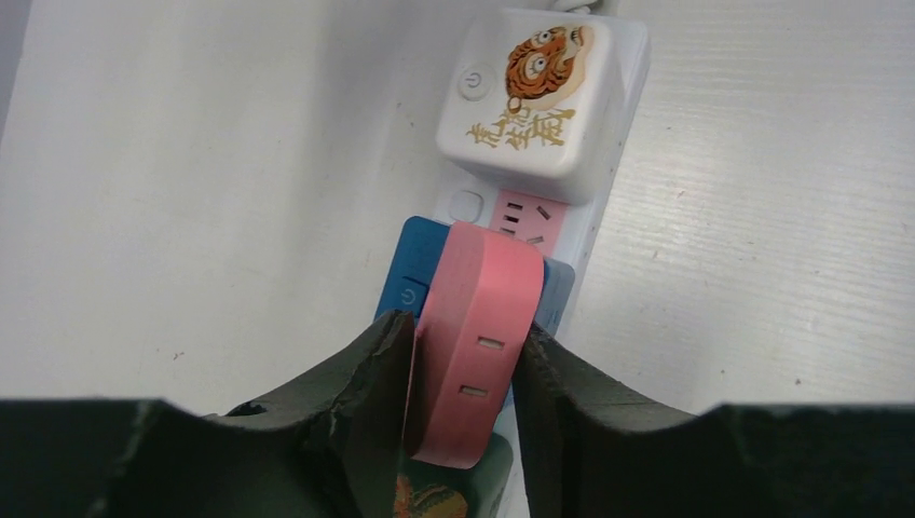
In which direction and by how much should the end effector translate sideways to align with the long white power strip seen at (584,223) in inches? No need to be exact. Count right as positive.

2

to reach the blue cube adaptor seen at (401,275) do the jaws go right?

no

How far into the scene is the long white power strip seen at (584,223), counting from the camera in inches? No need to be exact.

8

